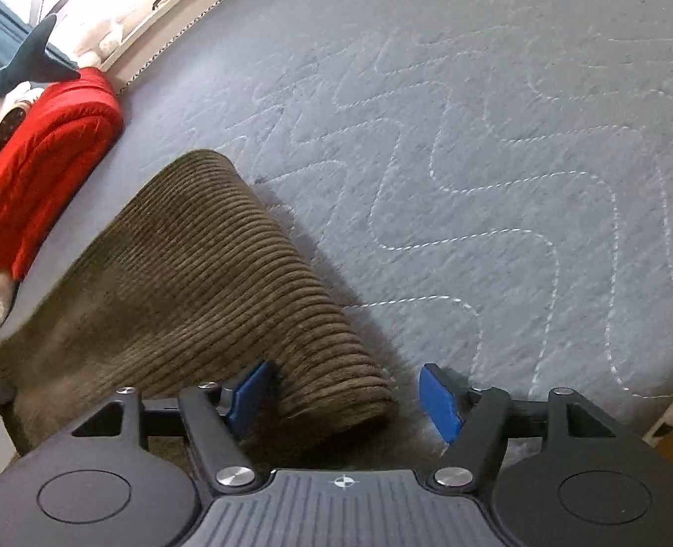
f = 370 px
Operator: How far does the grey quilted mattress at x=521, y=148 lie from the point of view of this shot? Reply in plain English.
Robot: Looks like 222 millimeters.
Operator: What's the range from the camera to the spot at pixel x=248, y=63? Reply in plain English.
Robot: Depth: 535 millimeters.
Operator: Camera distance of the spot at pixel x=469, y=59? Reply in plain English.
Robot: Maybe 288 millimeters.
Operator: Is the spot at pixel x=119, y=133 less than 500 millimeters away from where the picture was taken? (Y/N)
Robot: N
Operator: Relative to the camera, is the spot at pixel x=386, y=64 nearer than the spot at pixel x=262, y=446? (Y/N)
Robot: N
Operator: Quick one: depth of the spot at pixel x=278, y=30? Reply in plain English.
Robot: It's about 554 millimeters away.
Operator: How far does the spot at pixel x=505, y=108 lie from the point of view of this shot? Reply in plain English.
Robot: Depth: 244 millimeters.
